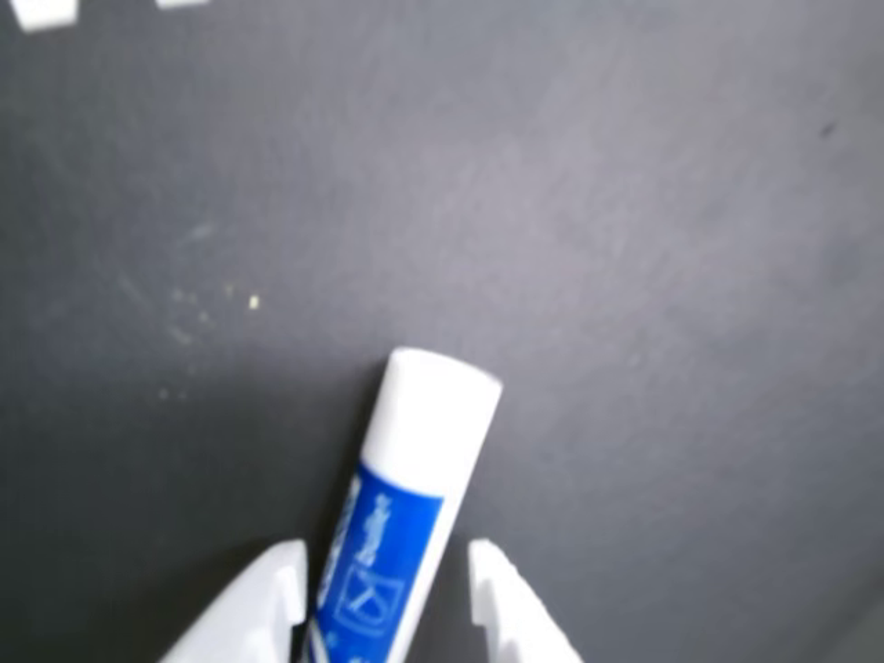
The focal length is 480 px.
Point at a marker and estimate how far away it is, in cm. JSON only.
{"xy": [437, 401], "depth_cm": 7.3}
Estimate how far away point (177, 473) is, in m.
0.085
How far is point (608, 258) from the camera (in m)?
0.085
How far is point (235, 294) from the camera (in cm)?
8.1
